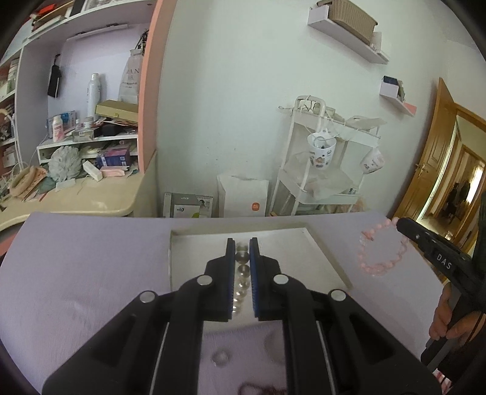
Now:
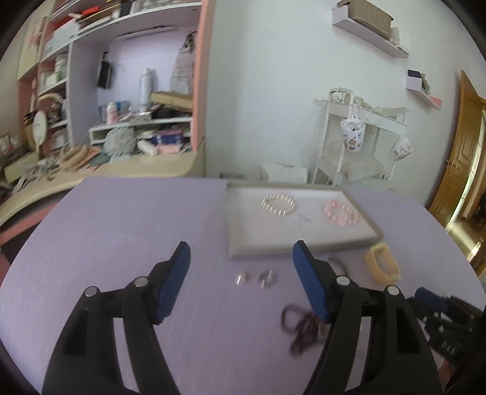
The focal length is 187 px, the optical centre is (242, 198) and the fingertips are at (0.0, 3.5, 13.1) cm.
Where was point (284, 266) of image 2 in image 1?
[238, 342]
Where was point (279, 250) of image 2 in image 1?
[231, 327]
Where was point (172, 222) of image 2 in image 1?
[115, 283]
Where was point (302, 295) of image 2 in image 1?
[259, 370]
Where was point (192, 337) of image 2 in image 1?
out of view
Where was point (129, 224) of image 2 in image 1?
[73, 286]
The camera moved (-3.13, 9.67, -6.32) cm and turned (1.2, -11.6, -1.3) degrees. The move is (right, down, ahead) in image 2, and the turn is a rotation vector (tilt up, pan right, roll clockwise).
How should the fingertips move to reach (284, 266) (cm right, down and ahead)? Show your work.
Match in image 1: (238, 342)
Lens distortion: too large to triangulate
Depth by eye ≈ 25.5 cm
Right of the camera ≈ 6.2 cm
Down from the camera ≈ 10.0 cm
From the fingertips = (right, down, depth) − fingertips = (6.2, 10.0, 25.5) − (0.0, 3.5, 13.1) = (6.2, 6.5, 12.4) cm
Between the fingers? no
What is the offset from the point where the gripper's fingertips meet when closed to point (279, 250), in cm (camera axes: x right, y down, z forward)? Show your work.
Match in image 1: (231, 327)
Lens distortion: too large to triangulate
Depth by eye ≈ 25.9 cm
Right of the camera ≈ 5.4 cm
Down from the camera ≈ 7.4 cm
From the fingertips = (right, down, depth) − fingertips = (5.4, 7.4, 25.9) − (0.0, 3.5, 13.1) = (5.4, 3.9, 12.8) cm
Between the fingers? no
